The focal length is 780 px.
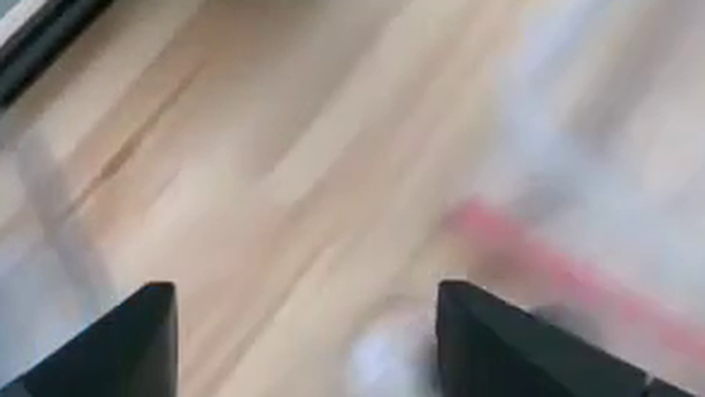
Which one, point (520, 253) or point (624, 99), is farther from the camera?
point (624, 99)

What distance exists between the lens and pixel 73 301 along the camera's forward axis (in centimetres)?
37.5

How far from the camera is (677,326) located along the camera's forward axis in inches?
17.39

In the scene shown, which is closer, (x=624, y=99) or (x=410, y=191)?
(x=410, y=191)

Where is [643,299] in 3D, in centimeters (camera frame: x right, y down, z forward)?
(15.3, 5.4, 44.2)

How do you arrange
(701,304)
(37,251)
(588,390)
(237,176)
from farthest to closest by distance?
1. (701,304)
2. (237,176)
3. (37,251)
4. (588,390)

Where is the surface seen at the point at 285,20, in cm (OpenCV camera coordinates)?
(-4.0, -10.3, 44.9)

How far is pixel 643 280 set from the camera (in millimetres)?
445

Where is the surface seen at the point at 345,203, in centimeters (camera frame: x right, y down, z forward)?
(-0.6, 0.2, 42.2)

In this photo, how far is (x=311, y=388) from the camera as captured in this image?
38.8 centimetres

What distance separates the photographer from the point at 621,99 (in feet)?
1.572

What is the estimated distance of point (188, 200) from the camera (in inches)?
15.90

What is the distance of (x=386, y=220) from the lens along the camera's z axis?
424mm

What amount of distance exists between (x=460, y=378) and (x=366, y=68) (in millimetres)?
364

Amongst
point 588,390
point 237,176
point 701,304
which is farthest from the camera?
point 701,304

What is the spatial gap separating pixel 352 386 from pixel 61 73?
0.228 meters

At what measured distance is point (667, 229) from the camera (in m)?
0.458

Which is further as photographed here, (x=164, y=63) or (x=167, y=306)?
(x=164, y=63)

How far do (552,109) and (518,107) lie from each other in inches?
0.80

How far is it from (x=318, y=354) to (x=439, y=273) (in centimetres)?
7.8

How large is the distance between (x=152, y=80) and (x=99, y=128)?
1.59 inches

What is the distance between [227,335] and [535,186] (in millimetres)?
190

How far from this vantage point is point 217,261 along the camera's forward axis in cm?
39.7
